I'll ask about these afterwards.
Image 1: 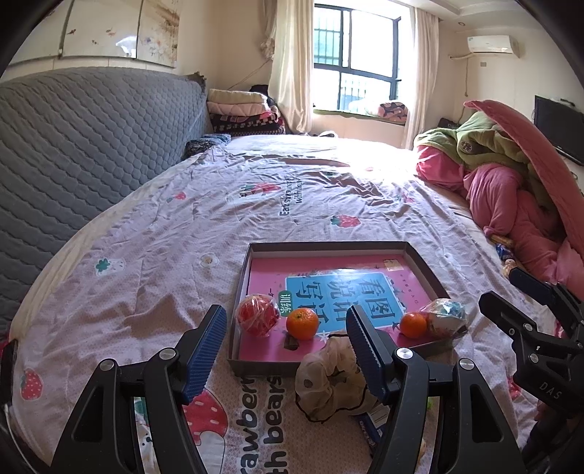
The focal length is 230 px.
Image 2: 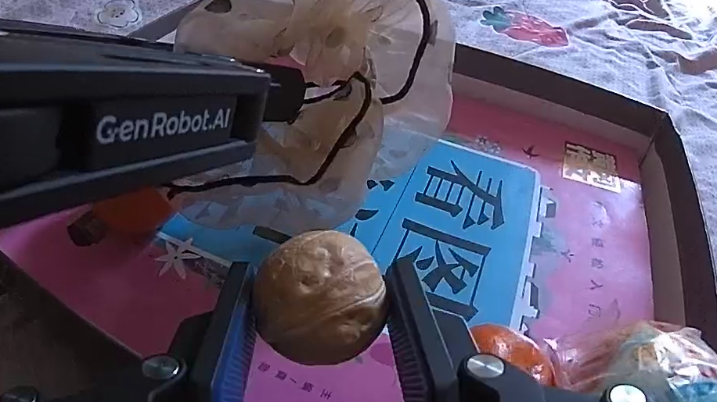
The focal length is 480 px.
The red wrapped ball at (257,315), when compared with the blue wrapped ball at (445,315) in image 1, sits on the left.
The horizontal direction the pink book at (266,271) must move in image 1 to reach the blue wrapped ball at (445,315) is right.
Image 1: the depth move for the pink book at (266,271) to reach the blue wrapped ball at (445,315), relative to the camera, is closer
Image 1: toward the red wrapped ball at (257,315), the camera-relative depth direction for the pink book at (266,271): closer
